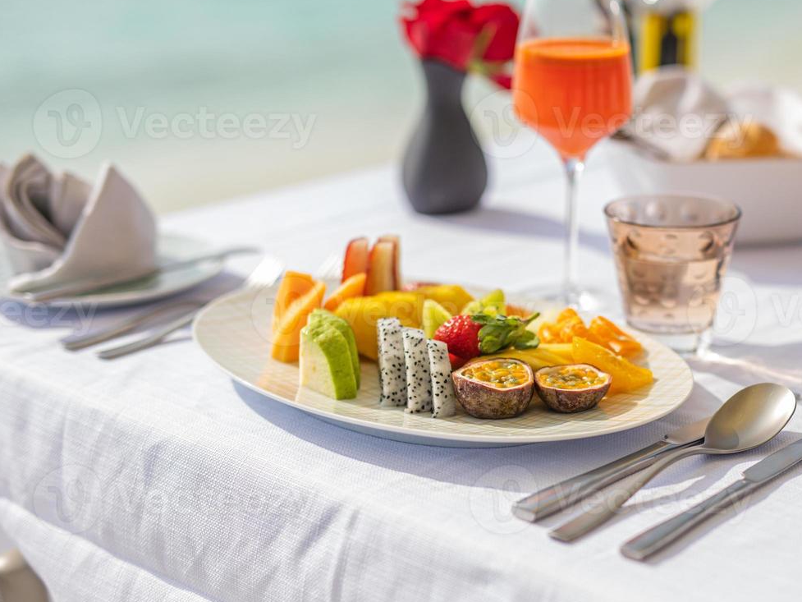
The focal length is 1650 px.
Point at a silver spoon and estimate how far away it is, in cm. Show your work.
Pixel: (717, 438)
Edge pixels: (553, 537), (790, 392)
Size in the image = √((790 - 553)² + (537 - 392)²) = 278 px
Physical size ≈ 15.4 cm
Depth = focal length · physical size / size in the image = 1650 · 15.4 / 278 = 91.4 cm
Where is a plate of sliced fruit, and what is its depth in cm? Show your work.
Pixel: (439, 356)
Edge pixels: (193, 328), (689, 392)
Size in the image = √((689 - 193)² + (392 - 328)²) = 500 px
Physical size ≈ 28.6 cm
Depth = focal length · physical size / size in the image = 1650 · 28.6 / 500 = 94.4 cm
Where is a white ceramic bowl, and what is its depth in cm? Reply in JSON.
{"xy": [748, 187], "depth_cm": 127.5}
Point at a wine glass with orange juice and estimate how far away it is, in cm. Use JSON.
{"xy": [571, 86], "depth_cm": 115.4}
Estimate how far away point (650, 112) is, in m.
1.372
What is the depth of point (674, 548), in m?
0.823
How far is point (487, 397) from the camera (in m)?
0.906
